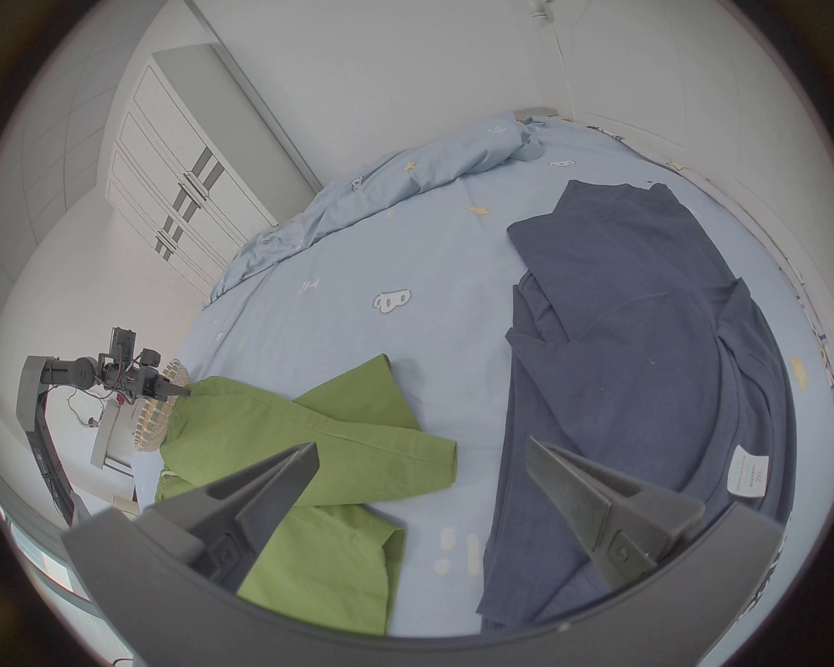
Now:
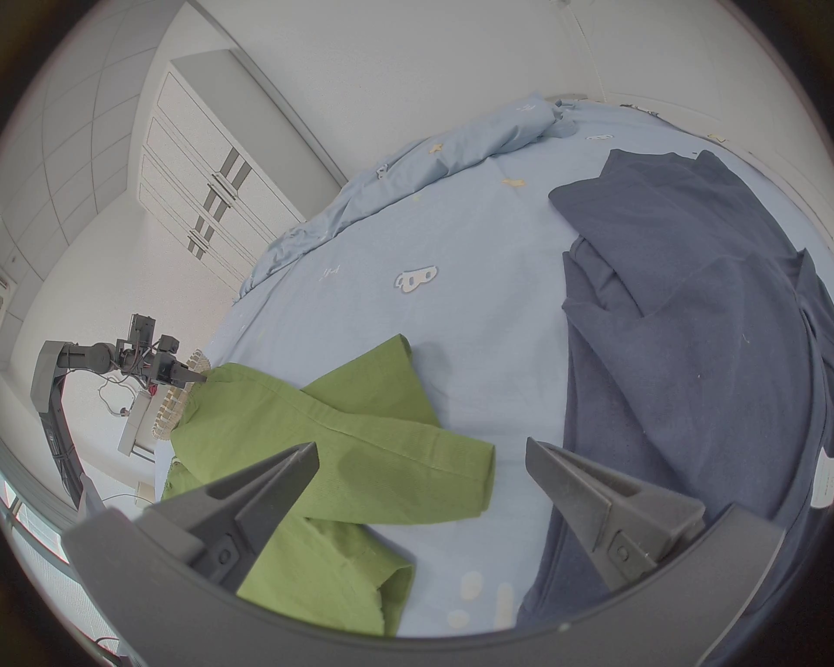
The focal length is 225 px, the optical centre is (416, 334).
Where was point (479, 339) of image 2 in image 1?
[445, 357]
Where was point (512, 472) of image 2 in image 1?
[469, 454]
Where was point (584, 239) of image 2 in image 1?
[530, 275]
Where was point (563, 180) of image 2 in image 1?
[521, 214]
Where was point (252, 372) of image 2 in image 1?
[241, 384]
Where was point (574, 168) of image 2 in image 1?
[534, 199]
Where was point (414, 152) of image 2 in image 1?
[389, 167]
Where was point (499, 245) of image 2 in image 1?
[463, 275]
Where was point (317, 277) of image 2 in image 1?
[296, 289]
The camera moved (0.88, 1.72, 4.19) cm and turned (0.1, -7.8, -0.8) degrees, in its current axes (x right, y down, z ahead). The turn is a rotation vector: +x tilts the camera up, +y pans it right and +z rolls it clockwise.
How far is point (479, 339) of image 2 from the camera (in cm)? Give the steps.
In image 1: (445, 357)
Lens distortion: small
Corrected for the turn = (445, 357) rotated by (-0.1, 7.8, 0.8) degrees = (477, 359)
Disparity in y = 359 - 339 = 20 px
Pixels from centre = 359 - 334 = 25 px
Depth = (focal length * move down - pixels from centre * move ahead) / disparity = (225 * 1.72 - 25 * 4.19) / 20 = (387 - 104.75) / 20 = 282.25 / 20 = 14.1 cm
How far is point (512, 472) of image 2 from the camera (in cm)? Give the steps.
In image 1: (469, 454)
Lens distortion: too large to triangulate
Estimated depth: about 9.2 cm
